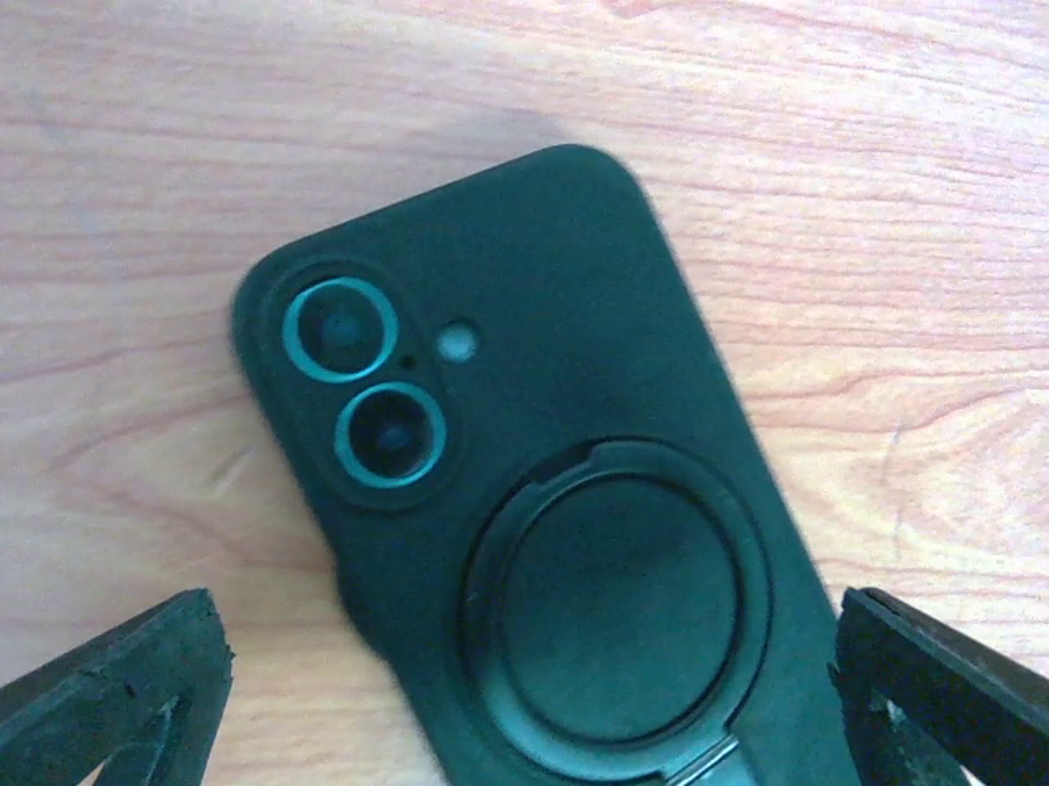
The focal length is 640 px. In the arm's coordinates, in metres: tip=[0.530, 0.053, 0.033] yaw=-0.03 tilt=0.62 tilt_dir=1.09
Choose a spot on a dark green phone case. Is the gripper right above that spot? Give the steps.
Dark green phone case: at (558, 492)
Where the gripper would land: (516, 620)
Offset right in the image ≈ 0.007 m
Offset up in the image ≈ 0.020 m
Image right, in the arm's axes = (cos(yaw), sin(yaw)) = (cos(-0.03), sin(-0.03)) = (1.000, -0.030)
Image up, in the arm's axes = (-sin(yaw), cos(yaw)) = (0.030, 1.000)
Move = offset right · image right + offset up · image up = 0.007 · (1.000, -0.030) + 0.020 · (0.030, 1.000) = (0.008, 0.020) m
New position = tip + move = (0.530, 0.053) + (0.008, 0.020) = (0.538, 0.073) m
Distance to move = √(0.008² + 0.020²) = 0.022 m
Lined up (within 0.02 m)? 0.022 ≥ 0.02, so no
